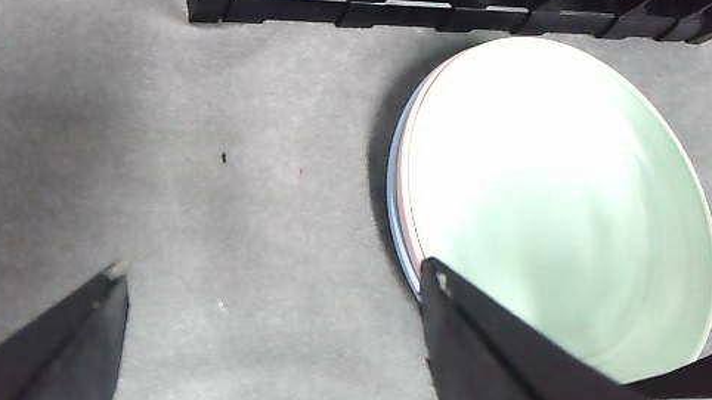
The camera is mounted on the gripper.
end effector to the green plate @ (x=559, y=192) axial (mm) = 264
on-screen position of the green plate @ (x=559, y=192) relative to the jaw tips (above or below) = above
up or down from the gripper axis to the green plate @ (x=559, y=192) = down
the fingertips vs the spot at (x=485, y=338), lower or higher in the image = higher
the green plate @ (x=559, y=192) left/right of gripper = right
